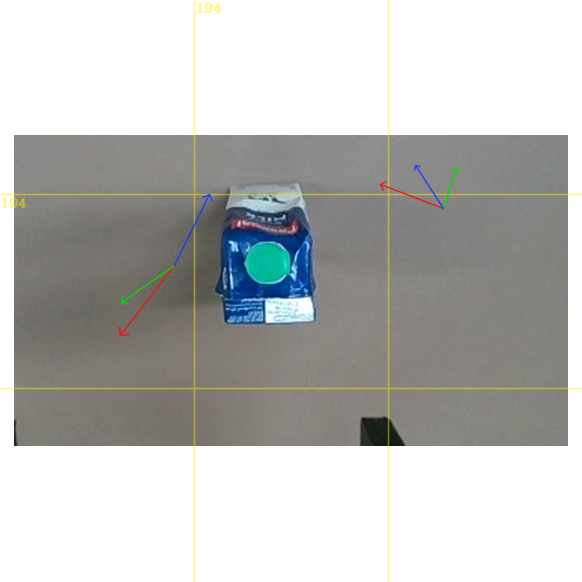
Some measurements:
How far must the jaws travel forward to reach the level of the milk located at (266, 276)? 0.278 m
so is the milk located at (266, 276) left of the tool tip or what no
